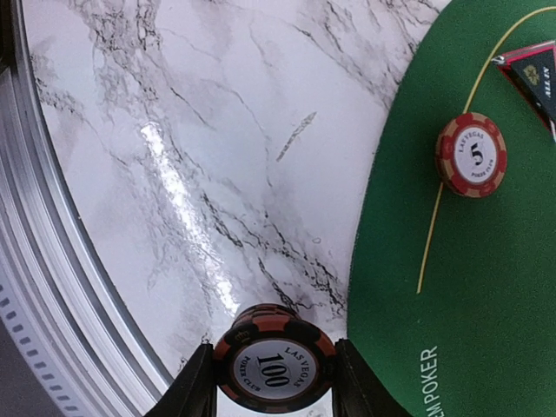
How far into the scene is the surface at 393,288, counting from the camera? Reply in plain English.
About 5.4 inches.
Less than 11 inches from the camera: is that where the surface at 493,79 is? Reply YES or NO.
YES
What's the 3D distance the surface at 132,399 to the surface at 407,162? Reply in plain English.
My estimate is 8.6 inches.
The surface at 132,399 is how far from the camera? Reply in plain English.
Roughly 6.1 inches from the viewpoint.
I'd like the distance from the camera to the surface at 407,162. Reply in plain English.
Roughly 5.1 inches from the viewpoint.
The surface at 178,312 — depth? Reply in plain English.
It's 5.7 inches away.
